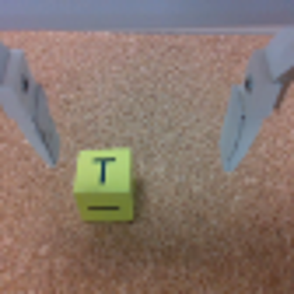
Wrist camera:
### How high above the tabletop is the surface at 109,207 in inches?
0.6 inches

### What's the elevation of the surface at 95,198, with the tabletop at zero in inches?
1.0 inches

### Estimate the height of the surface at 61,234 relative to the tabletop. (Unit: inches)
0.0 inches

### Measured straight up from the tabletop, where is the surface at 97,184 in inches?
1.3 inches

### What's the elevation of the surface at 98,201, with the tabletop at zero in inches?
0.9 inches

